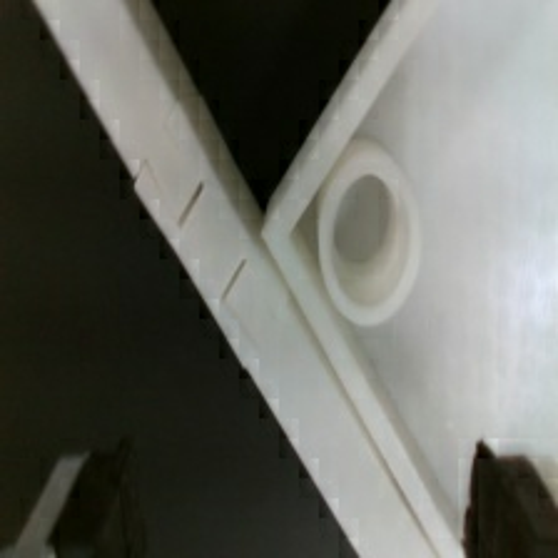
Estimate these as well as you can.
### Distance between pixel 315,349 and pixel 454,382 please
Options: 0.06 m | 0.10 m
0.06 m

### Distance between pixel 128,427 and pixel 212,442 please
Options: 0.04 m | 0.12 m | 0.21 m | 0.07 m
0.04 m

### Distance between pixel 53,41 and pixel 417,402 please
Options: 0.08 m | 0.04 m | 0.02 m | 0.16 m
0.16 m

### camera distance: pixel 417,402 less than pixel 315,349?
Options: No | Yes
No

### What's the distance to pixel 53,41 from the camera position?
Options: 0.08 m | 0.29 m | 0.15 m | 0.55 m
0.15 m

